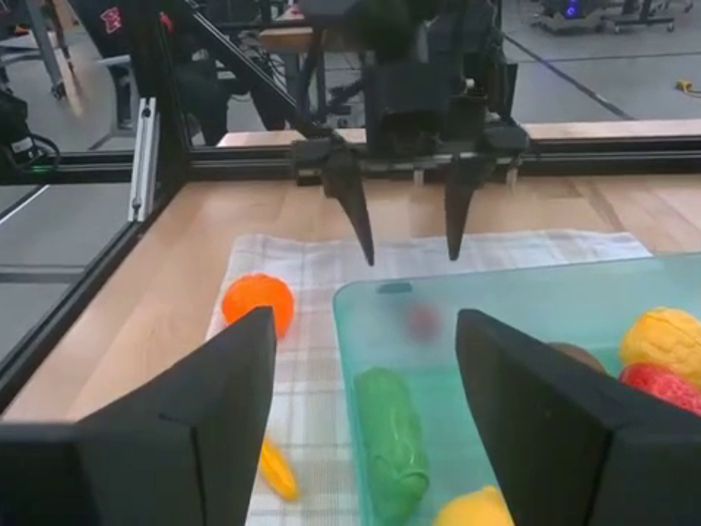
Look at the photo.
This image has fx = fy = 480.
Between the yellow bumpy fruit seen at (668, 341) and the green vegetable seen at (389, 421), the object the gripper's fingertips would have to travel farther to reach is the yellow bumpy fruit.
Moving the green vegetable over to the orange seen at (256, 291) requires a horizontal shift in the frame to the left.
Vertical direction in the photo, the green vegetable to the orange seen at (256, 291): up.
